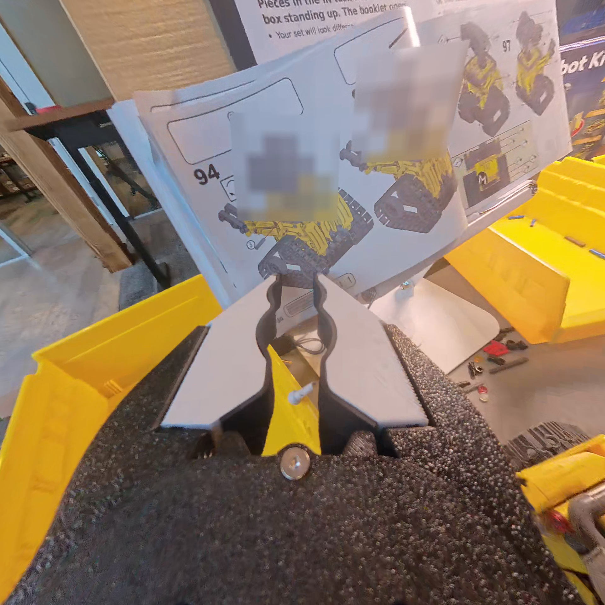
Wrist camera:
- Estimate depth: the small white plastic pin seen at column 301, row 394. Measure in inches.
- Looks like 6.9 in.
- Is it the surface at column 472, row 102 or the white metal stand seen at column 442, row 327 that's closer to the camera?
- Looks like the surface at column 472, row 102.
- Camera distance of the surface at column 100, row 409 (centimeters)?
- 31.6 cm from the camera.
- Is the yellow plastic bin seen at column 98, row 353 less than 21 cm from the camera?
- No
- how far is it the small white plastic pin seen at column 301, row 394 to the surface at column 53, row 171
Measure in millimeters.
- They're about 2391 mm apart.
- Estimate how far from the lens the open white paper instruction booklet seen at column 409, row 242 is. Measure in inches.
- Around 6.2 in.
